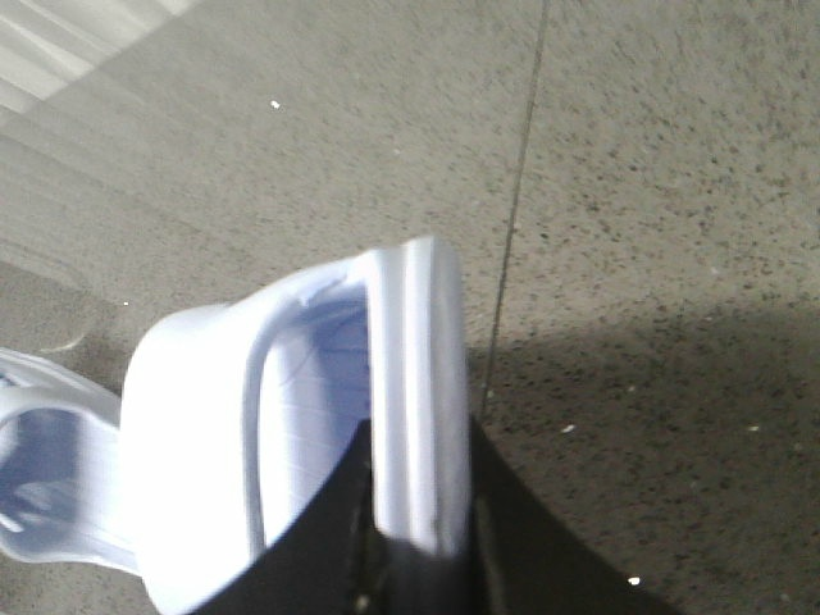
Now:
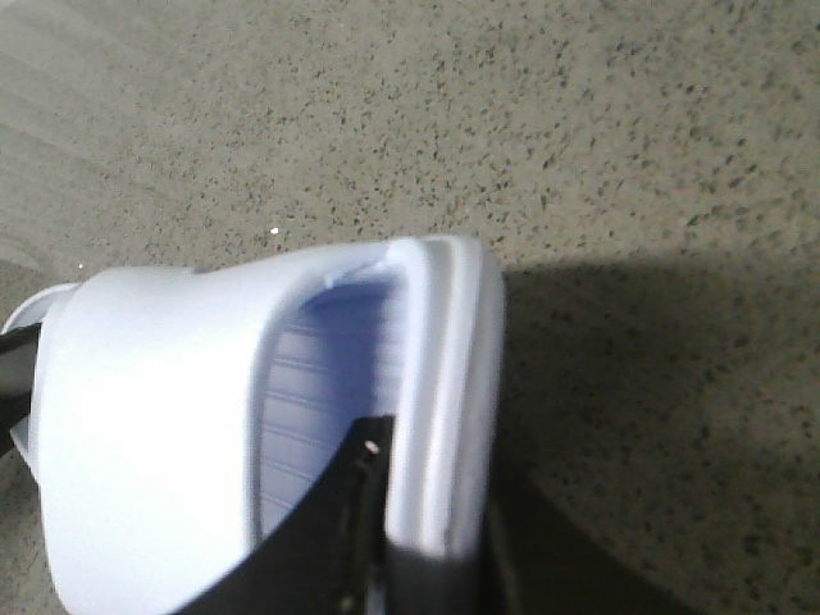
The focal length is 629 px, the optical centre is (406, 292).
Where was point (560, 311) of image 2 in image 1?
hidden
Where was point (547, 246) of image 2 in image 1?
hidden
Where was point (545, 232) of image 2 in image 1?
hidden
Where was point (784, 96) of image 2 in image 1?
[486, 254]
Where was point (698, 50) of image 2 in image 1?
[460, 222]
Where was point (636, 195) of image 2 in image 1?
hidden
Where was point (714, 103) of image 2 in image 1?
[461, 252]
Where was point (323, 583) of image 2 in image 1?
on the gripper
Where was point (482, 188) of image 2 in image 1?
hidden
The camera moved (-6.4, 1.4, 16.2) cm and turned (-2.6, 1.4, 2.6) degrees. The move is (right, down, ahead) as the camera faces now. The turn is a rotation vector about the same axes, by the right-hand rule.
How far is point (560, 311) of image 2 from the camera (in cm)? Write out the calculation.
Same point in image 1: hidden, so can't triangulate
Depth by eye ≈ 18.3 cm
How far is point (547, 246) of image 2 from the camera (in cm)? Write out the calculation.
Same point in image 1: hidden, so can't triangulate
Depth by eye ≈ 19.3 cm
